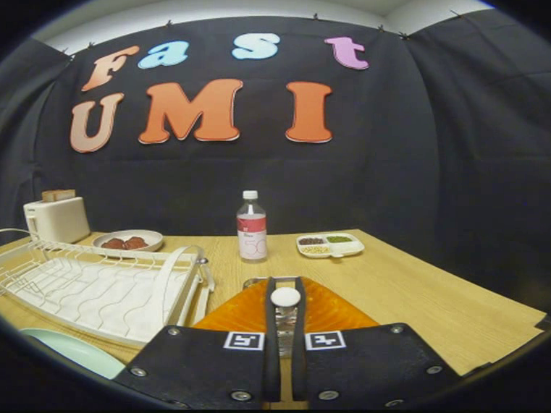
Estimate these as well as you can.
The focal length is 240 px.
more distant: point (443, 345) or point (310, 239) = point (310, 239)
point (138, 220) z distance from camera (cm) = 68
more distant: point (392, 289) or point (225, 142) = point (225, 142)
